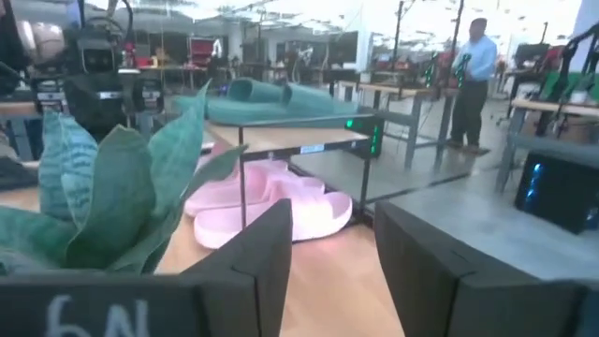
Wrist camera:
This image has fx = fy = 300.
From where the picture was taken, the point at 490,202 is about 270.0cm away.
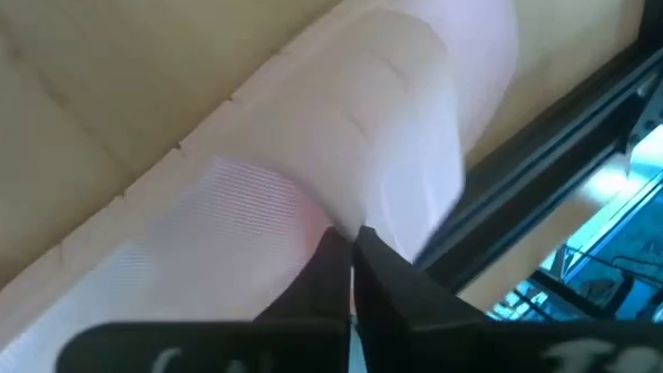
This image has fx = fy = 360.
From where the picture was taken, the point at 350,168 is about 13.0cm away.
